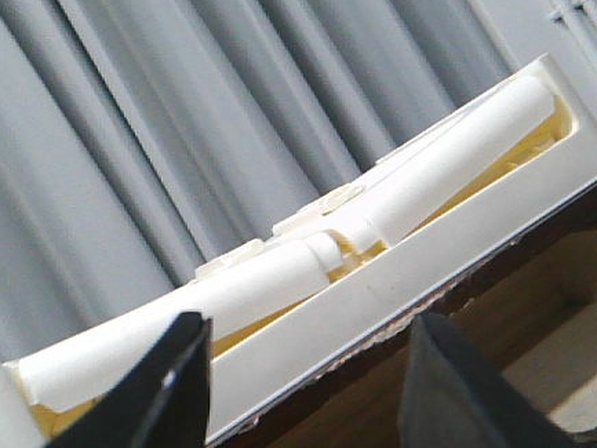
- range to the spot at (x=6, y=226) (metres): 0.80
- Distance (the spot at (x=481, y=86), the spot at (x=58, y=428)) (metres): 0.88
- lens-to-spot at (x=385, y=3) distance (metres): 0.96
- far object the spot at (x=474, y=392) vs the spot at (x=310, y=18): spot at (x=310, y=18)
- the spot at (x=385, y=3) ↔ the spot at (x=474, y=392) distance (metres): 0.94
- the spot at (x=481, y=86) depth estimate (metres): 1.02
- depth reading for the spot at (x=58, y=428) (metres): 0.28
